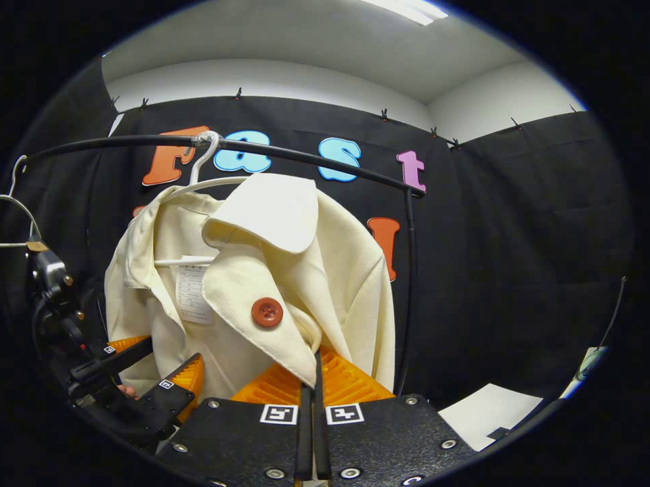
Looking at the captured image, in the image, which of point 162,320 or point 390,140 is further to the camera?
point 390,140

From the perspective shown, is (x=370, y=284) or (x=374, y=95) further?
(x=374, y=95)

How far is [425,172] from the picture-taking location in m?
1.094

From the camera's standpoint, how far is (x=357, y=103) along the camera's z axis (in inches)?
67.26

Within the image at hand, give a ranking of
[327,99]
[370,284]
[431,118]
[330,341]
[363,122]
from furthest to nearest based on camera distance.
1. [431,118]
2. [327,99]
3. [363,122]
4. [370,284]
5. [330,341]

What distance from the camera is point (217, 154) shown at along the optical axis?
0.763 metres

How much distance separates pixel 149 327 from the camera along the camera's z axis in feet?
0.725

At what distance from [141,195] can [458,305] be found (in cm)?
172.8

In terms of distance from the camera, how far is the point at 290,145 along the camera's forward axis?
866 millimetres

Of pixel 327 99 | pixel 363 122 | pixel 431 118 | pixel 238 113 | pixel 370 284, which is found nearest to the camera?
pixel 370 284

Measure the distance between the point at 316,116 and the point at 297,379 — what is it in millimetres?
1172

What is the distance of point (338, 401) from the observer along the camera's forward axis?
72 mm

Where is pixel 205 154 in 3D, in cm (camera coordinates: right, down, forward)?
(-15.4, -13.5, 23.0)

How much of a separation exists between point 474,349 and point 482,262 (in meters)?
0.587

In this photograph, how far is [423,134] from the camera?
1152 millimetres

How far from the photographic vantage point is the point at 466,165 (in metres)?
1.150

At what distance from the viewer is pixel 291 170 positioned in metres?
0.864

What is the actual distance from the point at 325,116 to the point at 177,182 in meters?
0.799

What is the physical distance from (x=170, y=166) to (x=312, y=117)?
2.359 feet

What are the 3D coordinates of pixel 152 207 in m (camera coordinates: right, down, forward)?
(-0.223, -0.055, 0.213)

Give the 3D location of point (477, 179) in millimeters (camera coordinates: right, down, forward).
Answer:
(989, -467, 1083)

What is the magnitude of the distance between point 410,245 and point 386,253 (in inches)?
19.78

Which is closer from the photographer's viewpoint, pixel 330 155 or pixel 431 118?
pixel 330 155
